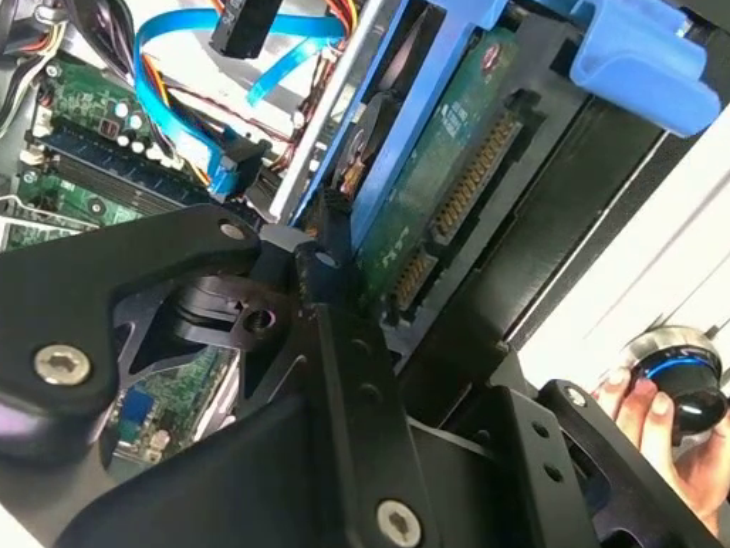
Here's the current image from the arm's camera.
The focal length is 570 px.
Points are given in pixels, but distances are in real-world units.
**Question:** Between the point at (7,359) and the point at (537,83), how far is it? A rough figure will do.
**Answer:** 8 cm.

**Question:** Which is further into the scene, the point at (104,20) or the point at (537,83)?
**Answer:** The point at (104,20).

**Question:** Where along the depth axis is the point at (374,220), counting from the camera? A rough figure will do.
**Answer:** 13 cm.

